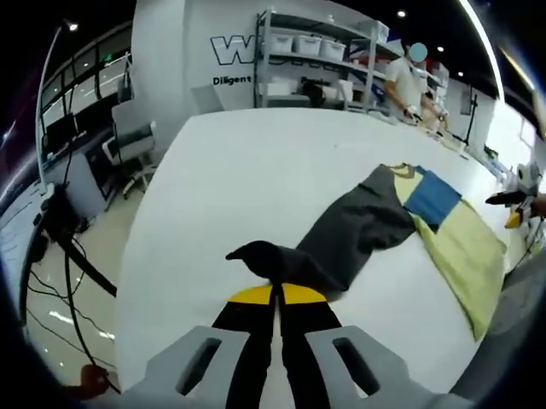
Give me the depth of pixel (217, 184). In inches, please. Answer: I'd say 12.4 in.
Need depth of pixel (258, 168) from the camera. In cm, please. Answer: It's roughly 36.3 cm from the lens.
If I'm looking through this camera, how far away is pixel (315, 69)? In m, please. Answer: That's 2.207 m.
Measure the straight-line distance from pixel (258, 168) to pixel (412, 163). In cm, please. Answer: Estimated: 49.3 cm.
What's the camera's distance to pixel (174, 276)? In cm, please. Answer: Looks like 17.4 cm.
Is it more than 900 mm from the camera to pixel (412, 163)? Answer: no
